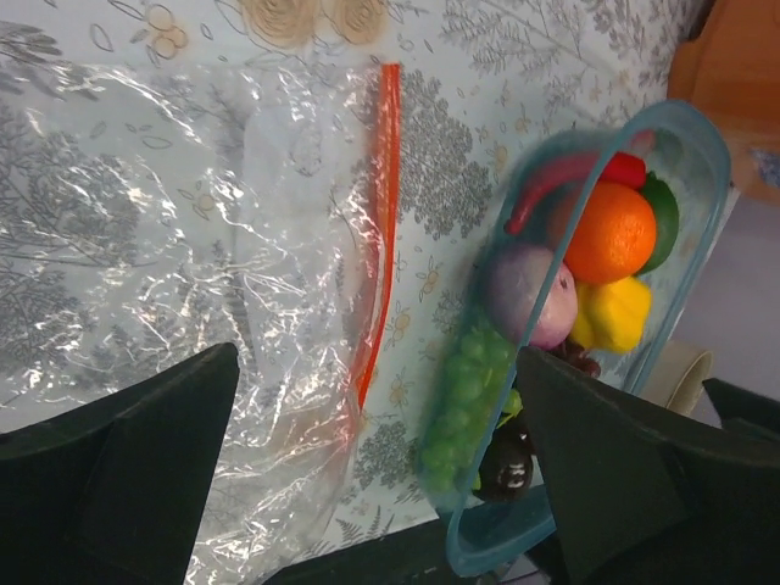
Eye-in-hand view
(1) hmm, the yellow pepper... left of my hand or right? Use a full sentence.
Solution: The yellow pepper lies to the gripper's right.
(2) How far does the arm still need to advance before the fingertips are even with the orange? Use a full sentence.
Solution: In the gripper's forward direction, the gap from the tips to the orange measures 16.1 cm.
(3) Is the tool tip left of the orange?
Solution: yes
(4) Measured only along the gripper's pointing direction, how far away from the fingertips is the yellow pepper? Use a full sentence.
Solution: Depth-wise, along the approach, the yellow pepper lies in front of the fingers by 15.4 cm.
